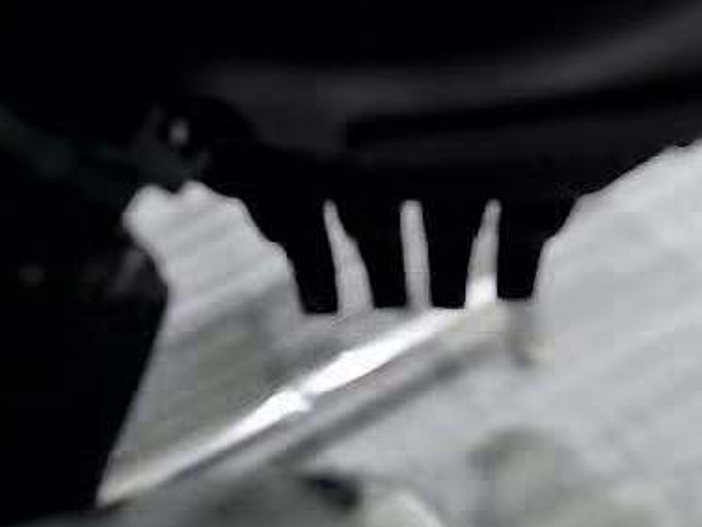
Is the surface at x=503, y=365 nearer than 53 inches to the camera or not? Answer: Yes
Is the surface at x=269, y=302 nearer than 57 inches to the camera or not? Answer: Yes
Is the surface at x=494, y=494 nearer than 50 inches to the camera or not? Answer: Yes
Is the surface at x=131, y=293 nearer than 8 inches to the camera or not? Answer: Yes
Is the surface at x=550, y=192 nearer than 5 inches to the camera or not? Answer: Yes
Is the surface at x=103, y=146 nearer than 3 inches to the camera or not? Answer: No
